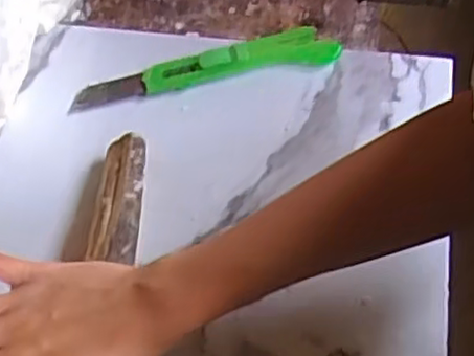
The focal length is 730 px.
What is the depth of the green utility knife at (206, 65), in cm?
53.3
